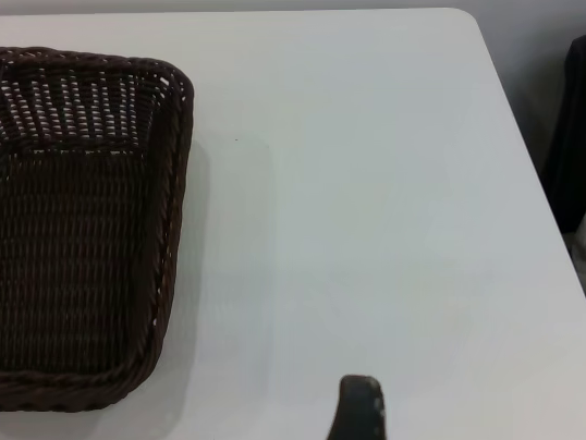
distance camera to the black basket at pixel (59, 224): 552 millimetres
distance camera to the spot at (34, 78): 560 millimetres
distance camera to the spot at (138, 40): 698 millimetres
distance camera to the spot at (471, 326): 516 millimetres
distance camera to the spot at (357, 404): 113 millimetres
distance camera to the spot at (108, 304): 511 millimetres
